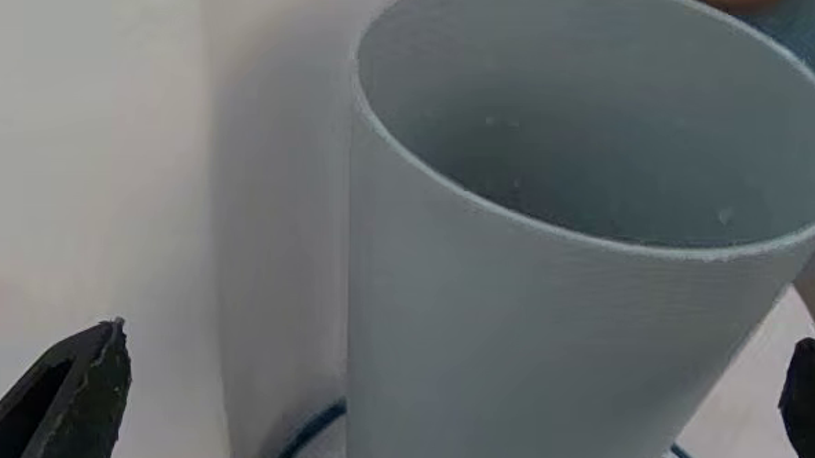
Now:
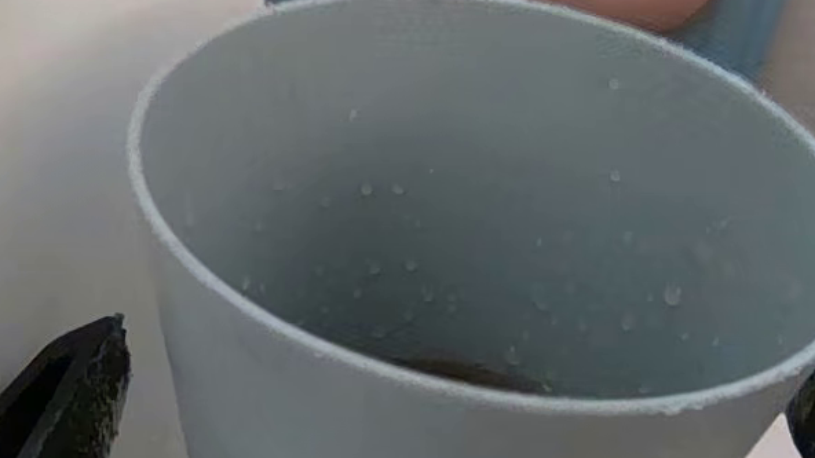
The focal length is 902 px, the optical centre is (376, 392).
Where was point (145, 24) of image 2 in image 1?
out of view
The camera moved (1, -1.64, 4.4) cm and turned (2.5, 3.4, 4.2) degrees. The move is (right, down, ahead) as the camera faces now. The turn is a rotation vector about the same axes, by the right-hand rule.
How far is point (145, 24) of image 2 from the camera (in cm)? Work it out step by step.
Same point in image 1: out of view, so can't triangulate
Depth ~ 11.8 cm
